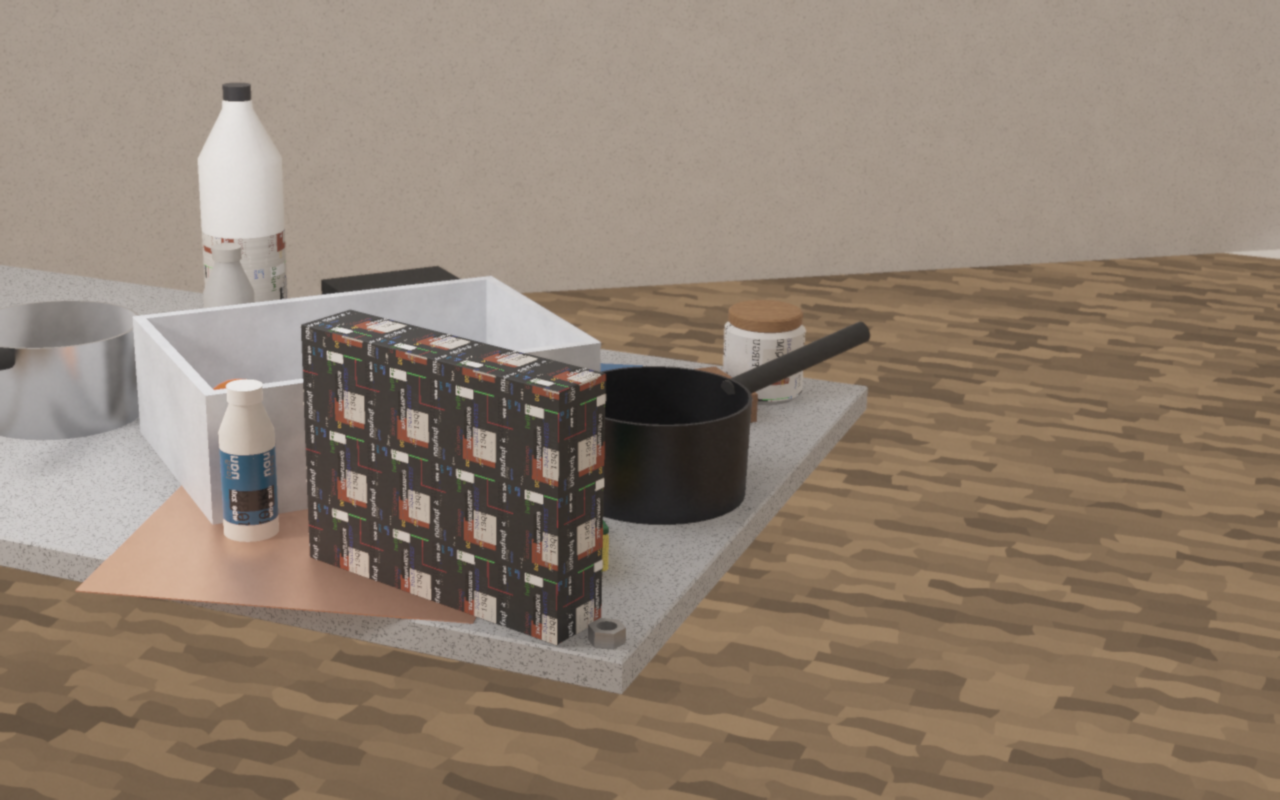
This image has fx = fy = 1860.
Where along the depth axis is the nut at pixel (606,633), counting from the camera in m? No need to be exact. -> roughly 1.4 m
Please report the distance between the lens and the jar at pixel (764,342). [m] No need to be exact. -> roughly 1.9 m
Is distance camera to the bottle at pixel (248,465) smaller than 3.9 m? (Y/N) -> Y
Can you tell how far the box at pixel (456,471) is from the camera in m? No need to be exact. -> roughly 1.4 m
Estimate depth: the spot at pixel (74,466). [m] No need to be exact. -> roughly 1.8 m
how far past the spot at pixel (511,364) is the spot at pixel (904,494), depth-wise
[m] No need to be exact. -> roughly 2.4 m
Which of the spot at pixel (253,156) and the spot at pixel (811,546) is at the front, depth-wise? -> the spot at pixel (253,156)
